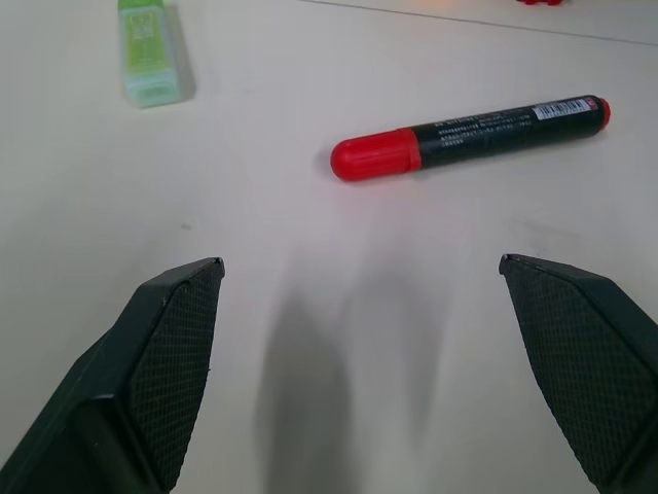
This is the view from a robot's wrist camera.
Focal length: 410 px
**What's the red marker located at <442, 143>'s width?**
Looks like 1.7 centimeters.

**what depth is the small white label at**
I'd estimate 18.3 centimeters.

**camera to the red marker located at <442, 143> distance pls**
The depth is 17.0 centimeters.

